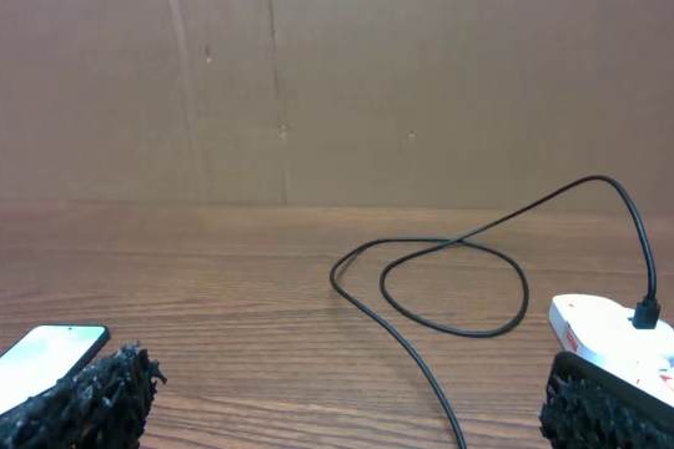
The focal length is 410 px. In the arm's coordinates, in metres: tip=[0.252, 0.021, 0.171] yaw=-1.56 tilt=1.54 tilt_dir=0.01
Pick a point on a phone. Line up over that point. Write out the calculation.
Phone: at (55, 349)
Going straight down, the gripper lands: below the image
Gap right in the image ≈ -0.266 m
Gap up in the image ≈ 0.192 m
Image right, in the arm's axes = (cos(yaw), sin(yaw)) = (cos(-1.56), sin(-1.56)) = (0.011, -1.000)
Image up, in the arm's axes = (-sin(yaw), cos(yaw)) = (1.000, 0.011)
Move = gap right × image right + gap up × image up = -0.266 × (0.011, -1.000) + 0.192 × (1.000, 0.011) = (0.189, 0.268) m
Goal = tip + move = (0.252, 0.021) + (0.189, 0.268) = (0.441, 0.289) m
Distance to move = √(0.189² + 0.268²) = 0.328 m
Lined up to begin with (within 0.02 m)? 0.328 ≥ 0.02, so no
